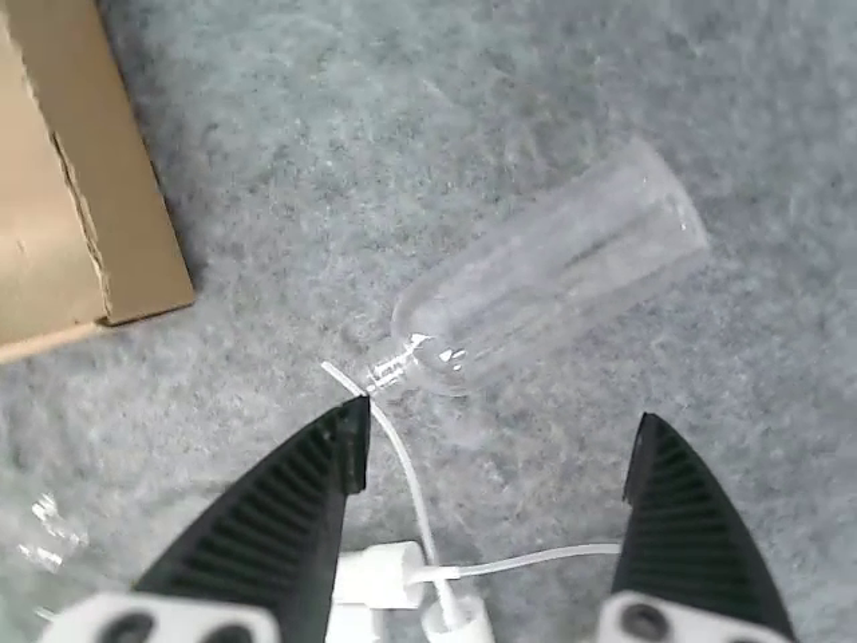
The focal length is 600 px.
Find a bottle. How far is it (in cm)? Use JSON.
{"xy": [613, 235], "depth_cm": 20.9}
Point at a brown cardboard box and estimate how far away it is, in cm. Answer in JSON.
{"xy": [117, 228], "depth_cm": 19.5}
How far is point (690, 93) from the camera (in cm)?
19.9
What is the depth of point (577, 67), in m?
0.202
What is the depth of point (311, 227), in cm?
22.5
